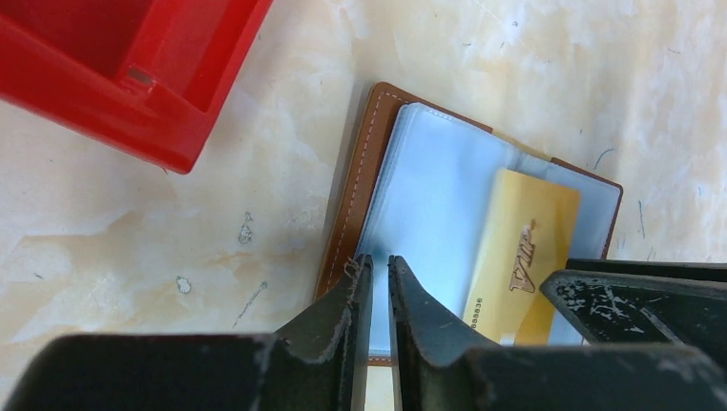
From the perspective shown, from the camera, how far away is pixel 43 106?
2.50 inches

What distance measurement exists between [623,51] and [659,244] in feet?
0.396

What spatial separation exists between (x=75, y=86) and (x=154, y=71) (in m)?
0.018

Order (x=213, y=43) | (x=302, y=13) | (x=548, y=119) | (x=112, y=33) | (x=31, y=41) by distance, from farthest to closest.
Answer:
(x=548, y=119) → (x=302, y=13) → (x=112, y=33) → (x=213, y=43) → (x=31, y=41)

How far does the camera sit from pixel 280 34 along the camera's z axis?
13.5 cm

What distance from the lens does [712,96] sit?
0.258 m

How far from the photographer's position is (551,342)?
0.192m

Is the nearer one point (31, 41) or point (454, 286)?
point (31, 41)

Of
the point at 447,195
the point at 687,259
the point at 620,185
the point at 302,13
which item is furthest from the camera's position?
the point at 687,259

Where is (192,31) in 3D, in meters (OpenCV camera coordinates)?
(-0.036, -0.037, 0.088)

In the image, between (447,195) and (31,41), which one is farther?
(447,195)

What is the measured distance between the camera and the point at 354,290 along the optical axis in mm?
110

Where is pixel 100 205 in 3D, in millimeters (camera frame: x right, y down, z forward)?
(-74, 0, 118)

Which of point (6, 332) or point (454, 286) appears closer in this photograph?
point (6, 332)

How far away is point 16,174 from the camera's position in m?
0.109

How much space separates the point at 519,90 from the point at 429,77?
0.049 metres

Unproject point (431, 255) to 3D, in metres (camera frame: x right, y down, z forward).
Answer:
(0.027, 0.020, 0.161)

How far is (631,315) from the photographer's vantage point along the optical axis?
0.490 ft

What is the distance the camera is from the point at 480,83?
0.173 meters

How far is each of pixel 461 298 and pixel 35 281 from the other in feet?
0.466

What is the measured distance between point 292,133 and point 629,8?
0.196m

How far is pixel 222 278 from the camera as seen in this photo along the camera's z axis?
0.135 m

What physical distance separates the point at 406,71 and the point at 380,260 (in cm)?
7.3
